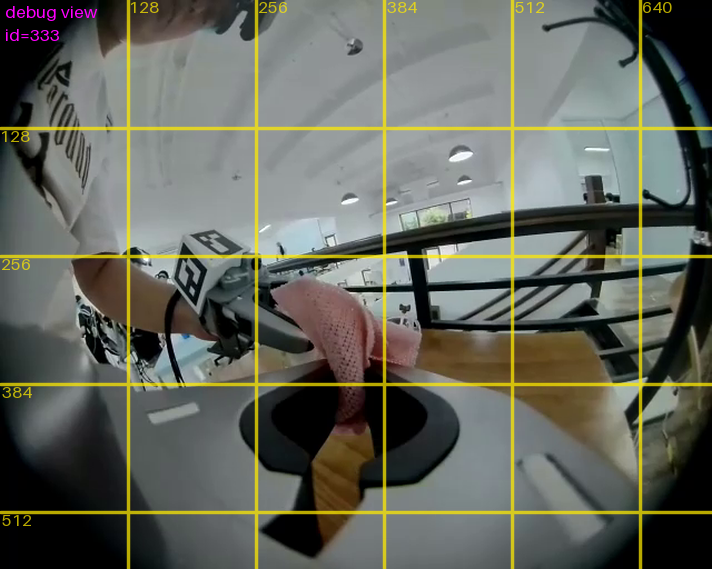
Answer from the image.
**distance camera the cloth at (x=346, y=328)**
0.10 meters

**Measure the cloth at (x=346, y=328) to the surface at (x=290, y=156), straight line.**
4.96 meters

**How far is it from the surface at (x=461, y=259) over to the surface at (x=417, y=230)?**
1.60 meters

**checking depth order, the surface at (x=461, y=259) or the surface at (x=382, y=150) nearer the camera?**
the surface at (x=461, y=259)

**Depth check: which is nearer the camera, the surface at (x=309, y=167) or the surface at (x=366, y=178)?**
the surface at (x=309, y=167)

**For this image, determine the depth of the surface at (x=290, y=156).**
3.58 meters

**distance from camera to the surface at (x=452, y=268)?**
1.89 meters

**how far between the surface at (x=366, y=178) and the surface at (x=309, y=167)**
2.05 meters

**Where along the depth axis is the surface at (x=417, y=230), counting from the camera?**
0.60 meters

